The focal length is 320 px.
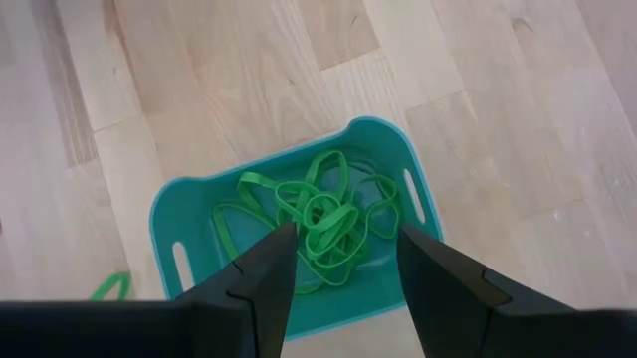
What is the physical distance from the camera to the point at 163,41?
255 mm

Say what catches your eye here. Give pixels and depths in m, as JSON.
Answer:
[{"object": "teal basket", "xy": [189, 224], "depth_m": 0.212}]

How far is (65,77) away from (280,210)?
0.21 meters

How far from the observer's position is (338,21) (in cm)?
24.3

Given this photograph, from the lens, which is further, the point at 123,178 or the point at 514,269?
the point at 123,178

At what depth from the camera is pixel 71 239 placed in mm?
251

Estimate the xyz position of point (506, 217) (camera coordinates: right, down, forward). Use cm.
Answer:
(12.9, 2.5, 22.3)

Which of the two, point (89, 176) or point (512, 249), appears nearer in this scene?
point (512, 249)

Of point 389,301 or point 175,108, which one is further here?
point 175,108

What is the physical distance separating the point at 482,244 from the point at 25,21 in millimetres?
402

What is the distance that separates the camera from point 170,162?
24.8 cm

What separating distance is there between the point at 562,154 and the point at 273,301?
23.9 centimetres

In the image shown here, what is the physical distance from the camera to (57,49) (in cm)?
26.4

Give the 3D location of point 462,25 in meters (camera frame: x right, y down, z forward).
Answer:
(0.104, -0.114, 0.235)

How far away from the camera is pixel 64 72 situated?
10.30 inches

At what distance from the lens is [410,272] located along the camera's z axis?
93 mm

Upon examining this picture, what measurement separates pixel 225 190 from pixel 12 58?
8.82 inches

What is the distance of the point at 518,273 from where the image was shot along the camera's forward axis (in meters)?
0.22
